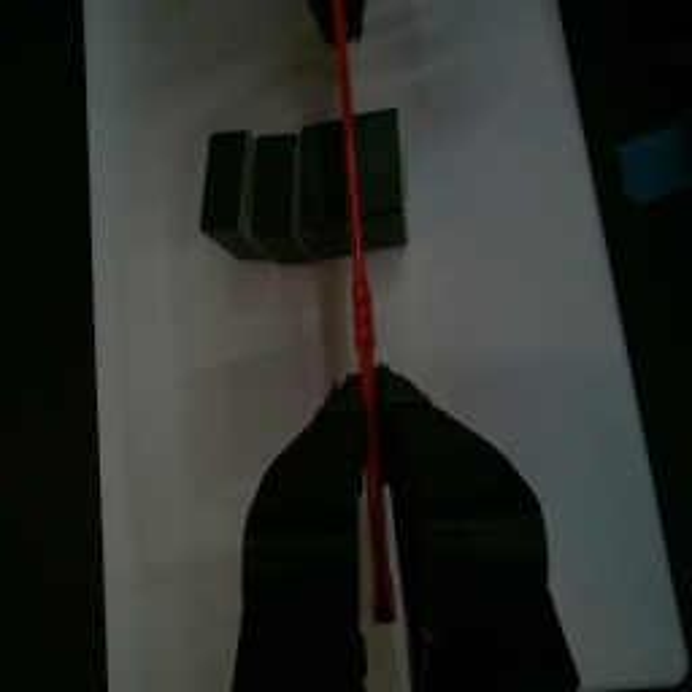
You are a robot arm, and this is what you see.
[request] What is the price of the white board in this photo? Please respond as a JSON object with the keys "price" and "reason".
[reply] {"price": null, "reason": "The price cannot be determined from the photo."}
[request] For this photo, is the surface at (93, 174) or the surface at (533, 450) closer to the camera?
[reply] surface at (533, 450)
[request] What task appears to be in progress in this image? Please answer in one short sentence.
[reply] A gripper appears to be manipulating a thin red stick-like object near some dark blocks.
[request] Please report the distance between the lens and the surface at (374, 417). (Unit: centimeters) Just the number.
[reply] 11.9
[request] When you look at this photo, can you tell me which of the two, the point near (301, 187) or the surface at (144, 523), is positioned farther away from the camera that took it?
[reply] surface at (144, 523)
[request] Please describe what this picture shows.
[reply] In a dimly lit scene, black gripper jaws hold a thin red rod above a white board on which dark green blocks stand side by side.
